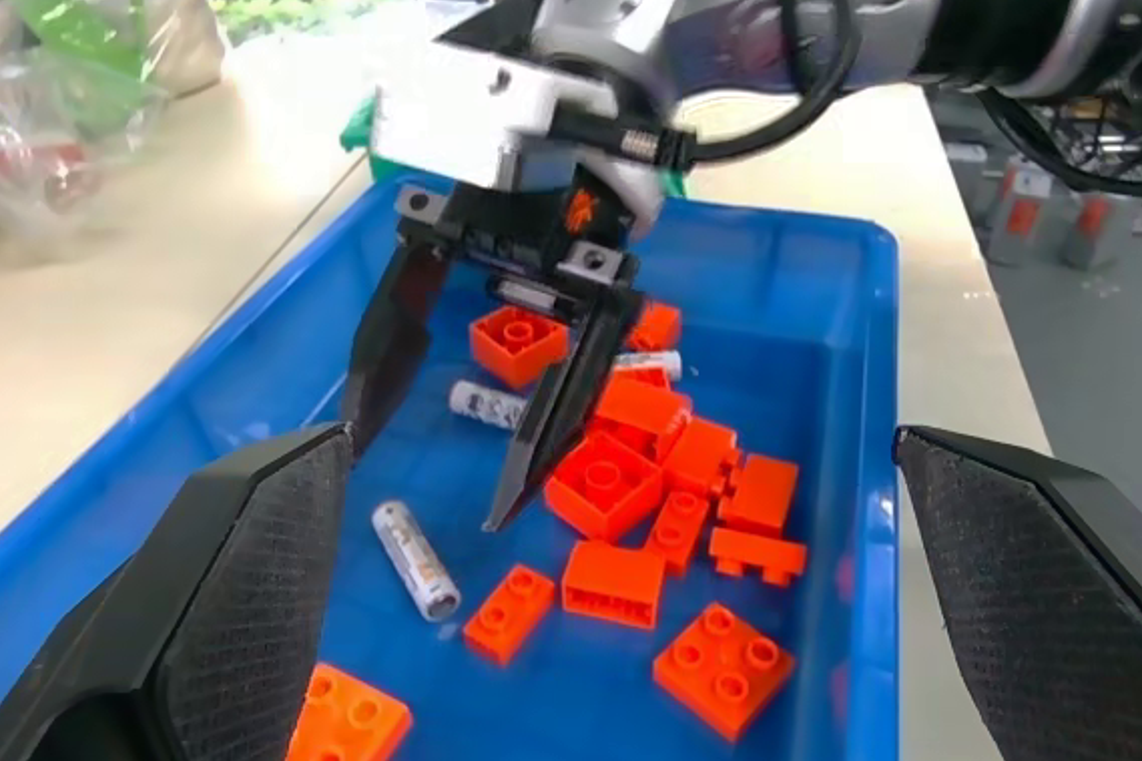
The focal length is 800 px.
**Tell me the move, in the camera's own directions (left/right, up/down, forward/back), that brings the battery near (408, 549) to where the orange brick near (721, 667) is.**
9.4 cm right; 2.6 cm down; 3.7 cm back

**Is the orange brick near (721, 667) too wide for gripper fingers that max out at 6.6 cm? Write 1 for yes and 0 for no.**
0

